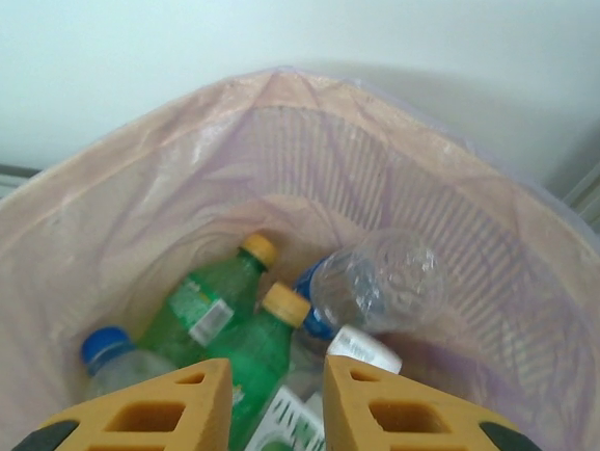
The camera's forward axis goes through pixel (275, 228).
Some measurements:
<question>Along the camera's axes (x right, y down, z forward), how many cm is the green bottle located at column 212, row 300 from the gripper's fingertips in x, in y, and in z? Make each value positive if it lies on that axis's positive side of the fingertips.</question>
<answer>[-4.7, 1.9, 20.2]</answer>
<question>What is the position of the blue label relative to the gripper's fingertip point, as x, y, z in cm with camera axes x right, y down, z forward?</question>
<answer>[2.9, 3.7, 19.3]</answer>
